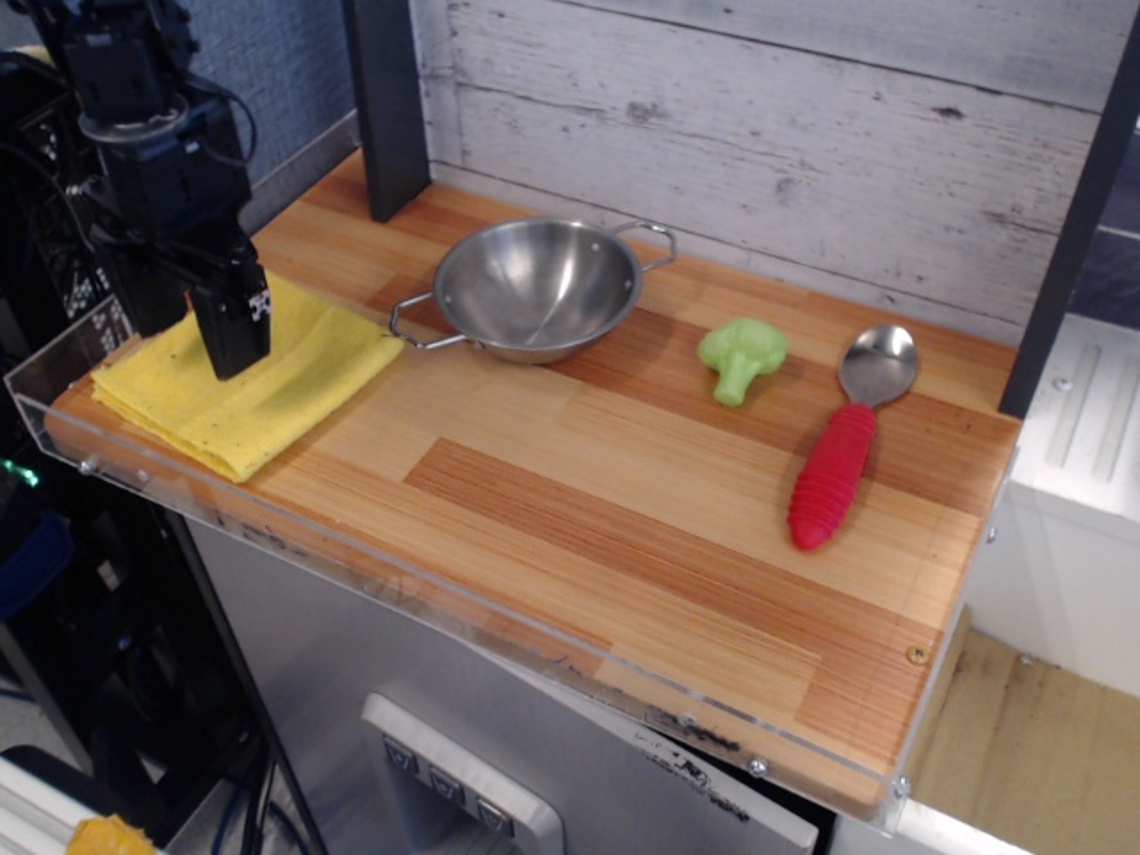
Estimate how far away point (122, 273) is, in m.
0.469
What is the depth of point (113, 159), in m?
0.420
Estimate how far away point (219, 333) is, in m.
0.440
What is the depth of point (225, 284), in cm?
42.9
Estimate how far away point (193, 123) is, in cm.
42.0
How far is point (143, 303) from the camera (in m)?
0.485
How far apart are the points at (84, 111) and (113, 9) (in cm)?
4.0
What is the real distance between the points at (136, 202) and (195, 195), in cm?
2.2
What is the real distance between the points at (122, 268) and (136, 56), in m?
0.109
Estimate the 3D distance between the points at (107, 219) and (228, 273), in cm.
7.8
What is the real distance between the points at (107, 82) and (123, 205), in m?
0.057
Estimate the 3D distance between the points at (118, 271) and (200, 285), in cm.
6.3
